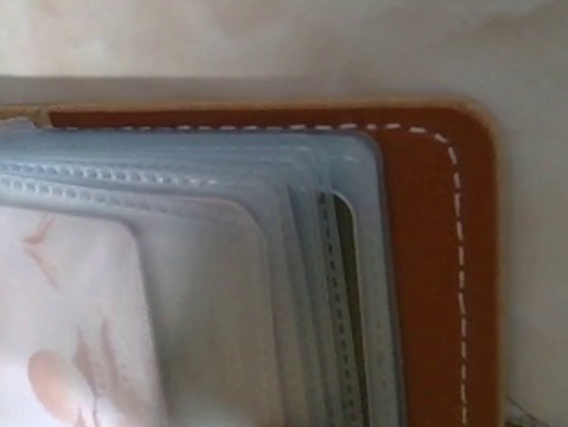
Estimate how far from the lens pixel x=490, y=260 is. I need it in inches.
Somewhere near 3.1 inches.
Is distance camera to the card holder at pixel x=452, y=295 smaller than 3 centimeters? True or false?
false
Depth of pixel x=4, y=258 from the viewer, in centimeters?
The camera is 9.7 centimeters from pixel x=4, y=258.
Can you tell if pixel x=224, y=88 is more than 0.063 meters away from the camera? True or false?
true
